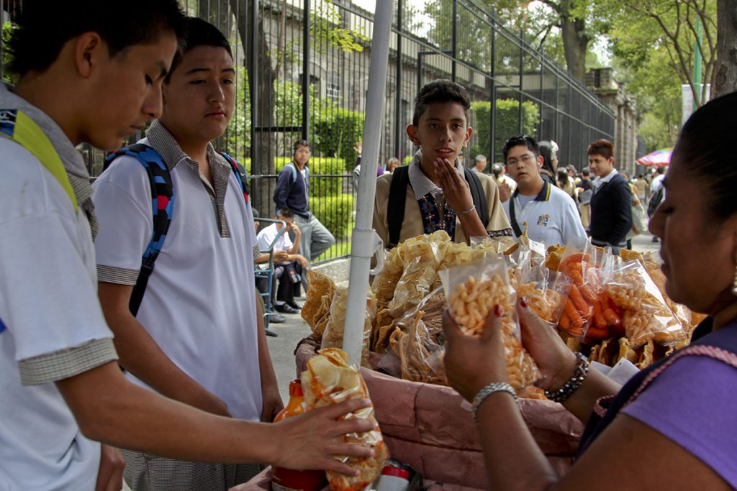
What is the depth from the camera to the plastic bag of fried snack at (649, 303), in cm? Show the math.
Edges: (615, 266), (668, 344)
Physical span across the line of sight ≈ 30.2 cm
Apparent span = √((668 - 615)² + (344 - 266)²) = 94 px
Focal length ≈ 640 px
Depth = focal length · physical span / apparent span = 640 · 30.2 / 94 = 205.6 cm
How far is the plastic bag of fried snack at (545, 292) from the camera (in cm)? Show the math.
Edges: (515, 269), (563, 306)
Physical span across the line of sight ≈ 19.2 cm
Apparent span = √((563 - 515)² + (306 - 269)²) = 61 px
Depth = focal length · physical span / apparent span = 640 · 19.2 / 61 = 201.4 cm
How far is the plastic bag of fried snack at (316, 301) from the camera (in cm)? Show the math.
Edges: (323, 274), (313, 336)
Physical span across the line of sight ≈ 22.2 cm
Apparent span = √((323 - 313)² + (336 - 274)²) = 63 px
Depth = focal length · physical span / apparent span = 640 · 22.2 / 63 = 225.5 cm
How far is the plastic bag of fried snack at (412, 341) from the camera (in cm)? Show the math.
Edges: (437, 287), (438, 385)
Physical span across the line of sight ≈ 29.1 cm
Apparent span = √((438 - 437)² + (385 - 287)²) = 98 px
Depth = focal length · physical span / apparent span = 640 · 29.1 / 98 = 190.0 cm
